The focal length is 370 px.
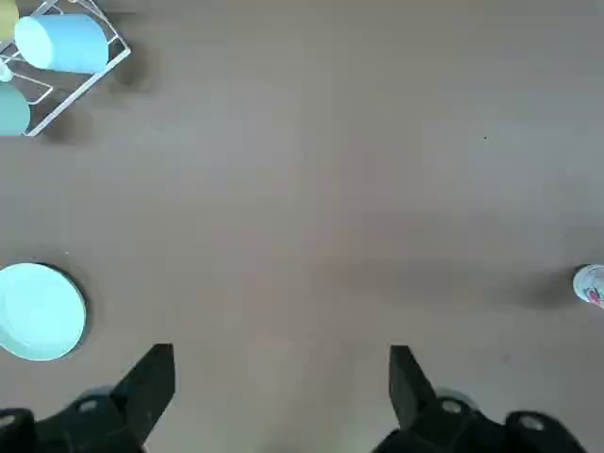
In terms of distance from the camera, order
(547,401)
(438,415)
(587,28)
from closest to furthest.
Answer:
(438,415) → (587,28) → (547,401)

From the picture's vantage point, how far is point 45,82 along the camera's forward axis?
60.4 cm

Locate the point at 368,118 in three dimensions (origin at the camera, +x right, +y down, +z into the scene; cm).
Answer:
(10.7, -18.7, 60.3)

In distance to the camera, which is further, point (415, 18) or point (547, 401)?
point (547, 401)

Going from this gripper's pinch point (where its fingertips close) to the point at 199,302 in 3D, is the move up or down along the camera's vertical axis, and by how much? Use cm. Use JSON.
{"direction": "down", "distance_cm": 7.8}

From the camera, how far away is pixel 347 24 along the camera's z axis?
58.0 centimetres

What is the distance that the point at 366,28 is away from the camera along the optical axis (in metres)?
0.580

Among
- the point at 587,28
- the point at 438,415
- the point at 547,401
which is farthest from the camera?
the point at 547,401

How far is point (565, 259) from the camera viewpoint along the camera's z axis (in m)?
0.630

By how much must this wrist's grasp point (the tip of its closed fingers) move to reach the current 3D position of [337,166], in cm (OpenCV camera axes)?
(6.5, -16.0, 46.1)

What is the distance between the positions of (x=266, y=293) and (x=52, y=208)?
40.9 centimetres

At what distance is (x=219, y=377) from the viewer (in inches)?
27.06

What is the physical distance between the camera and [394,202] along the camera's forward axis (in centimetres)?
62.4

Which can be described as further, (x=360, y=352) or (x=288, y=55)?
(x=360, y=352)

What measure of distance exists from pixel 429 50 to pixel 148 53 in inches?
17.99

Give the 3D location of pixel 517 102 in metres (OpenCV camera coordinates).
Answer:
(0.348, -0.211, 0.591)

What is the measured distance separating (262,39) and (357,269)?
1.357 feet

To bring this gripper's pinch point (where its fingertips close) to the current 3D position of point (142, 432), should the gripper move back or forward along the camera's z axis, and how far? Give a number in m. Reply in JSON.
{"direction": "back", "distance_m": 0.041}

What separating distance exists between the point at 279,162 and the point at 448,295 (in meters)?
0.377

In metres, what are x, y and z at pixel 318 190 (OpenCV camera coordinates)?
(0.025, -0.071, 0.625)

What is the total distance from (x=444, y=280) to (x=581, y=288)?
225 mm

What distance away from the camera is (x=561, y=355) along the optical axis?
25.95 inches

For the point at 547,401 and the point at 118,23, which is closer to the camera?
the point at 118,23

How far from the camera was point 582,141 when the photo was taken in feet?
1.960

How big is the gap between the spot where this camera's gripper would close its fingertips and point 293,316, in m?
0.517

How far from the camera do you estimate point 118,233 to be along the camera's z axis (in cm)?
64.7

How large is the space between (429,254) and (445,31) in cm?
36.3
